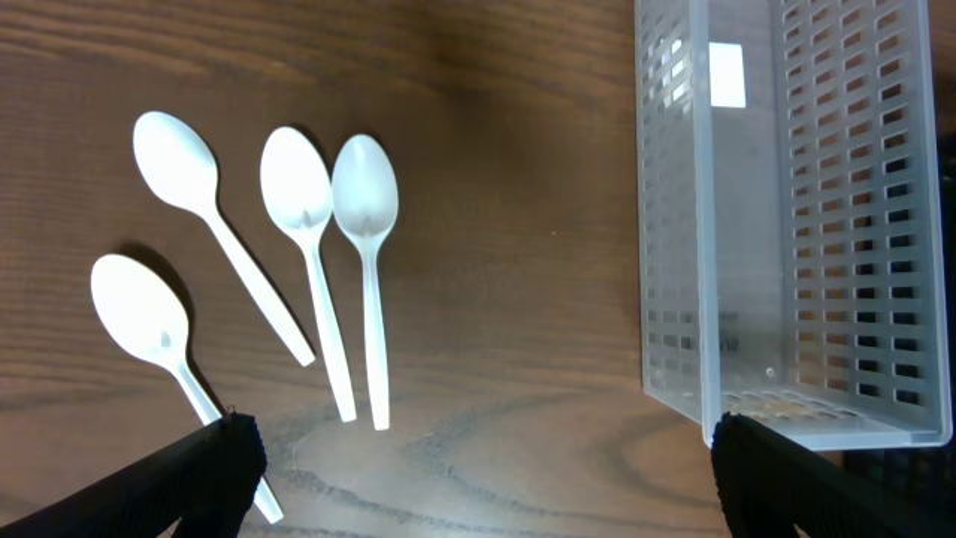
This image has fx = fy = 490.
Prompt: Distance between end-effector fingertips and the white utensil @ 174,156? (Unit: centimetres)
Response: 26.5

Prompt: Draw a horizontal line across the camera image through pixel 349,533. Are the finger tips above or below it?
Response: above

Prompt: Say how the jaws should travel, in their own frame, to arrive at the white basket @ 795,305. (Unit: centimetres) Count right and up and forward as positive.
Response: (20.4, -8.9, 20.4)

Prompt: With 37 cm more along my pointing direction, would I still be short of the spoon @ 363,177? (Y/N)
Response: N

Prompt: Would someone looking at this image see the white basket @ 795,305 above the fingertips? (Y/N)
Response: Y

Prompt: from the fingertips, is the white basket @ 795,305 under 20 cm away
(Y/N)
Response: N

